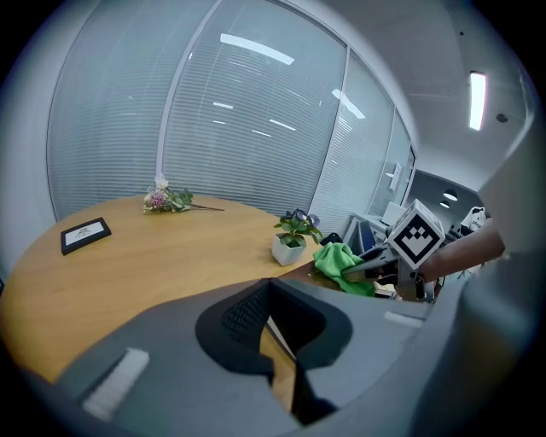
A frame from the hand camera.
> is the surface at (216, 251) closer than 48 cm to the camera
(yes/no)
yes
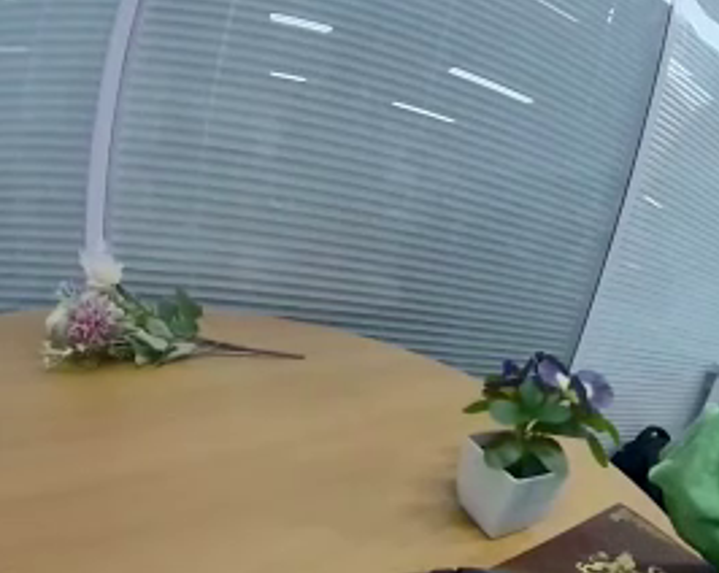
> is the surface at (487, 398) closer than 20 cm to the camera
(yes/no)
no
